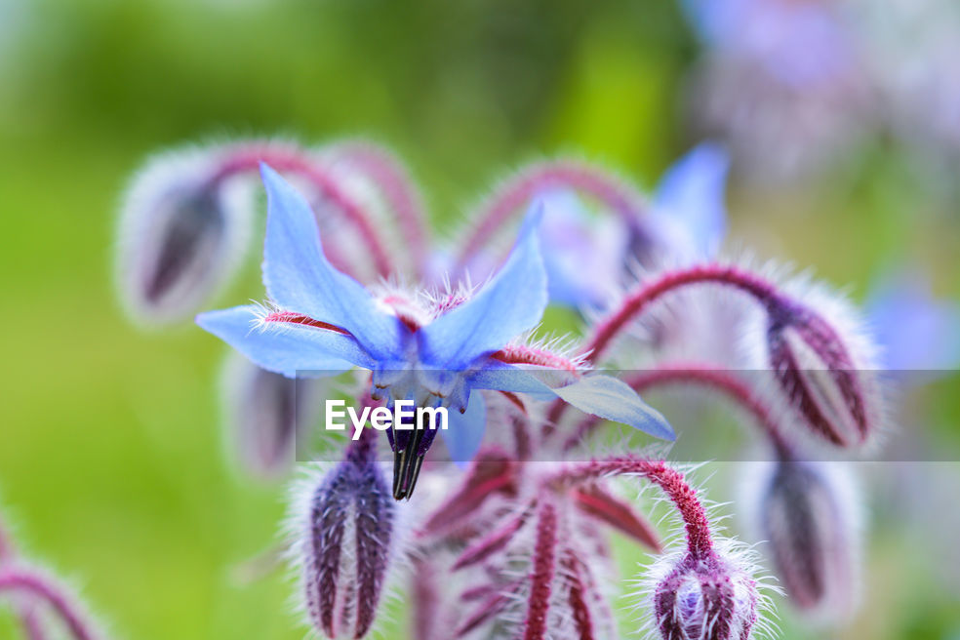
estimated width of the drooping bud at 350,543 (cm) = 0.5
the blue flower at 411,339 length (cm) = 2.6
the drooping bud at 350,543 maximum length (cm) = 1.2
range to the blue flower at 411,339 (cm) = 10.7
